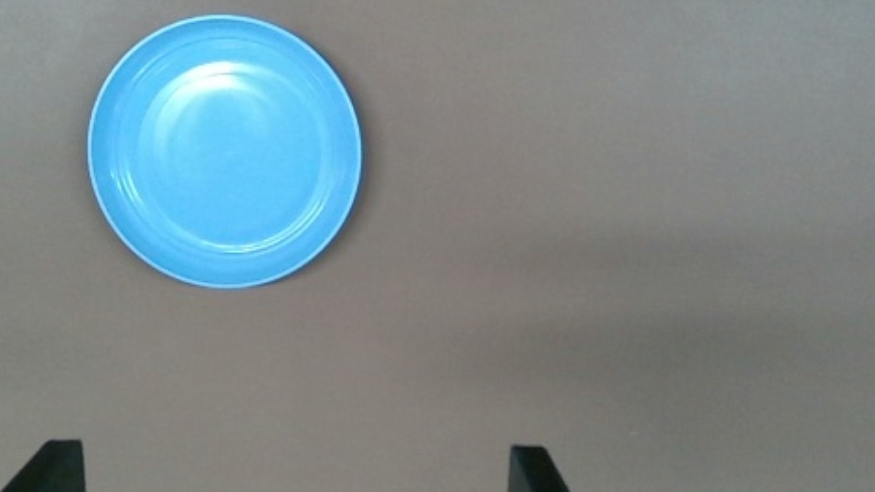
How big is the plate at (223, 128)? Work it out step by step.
True size ≈ 20.0 cm
Opposite edges: (88, 151), (361, 151)
Size in pixels = 361 - 88 = 273 px
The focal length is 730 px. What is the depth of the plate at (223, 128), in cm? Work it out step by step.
Distance = focal length × true size / size in pixels = 730 × 20.0 / 273 = 53.5 cm
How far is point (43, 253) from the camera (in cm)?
55.9
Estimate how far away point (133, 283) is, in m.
0.56
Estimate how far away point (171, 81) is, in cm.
53.2
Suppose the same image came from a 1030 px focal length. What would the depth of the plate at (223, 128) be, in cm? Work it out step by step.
Distance = focal length × true size / size in pixels = 1030 × 20.0 / 273 = 75.5 cm
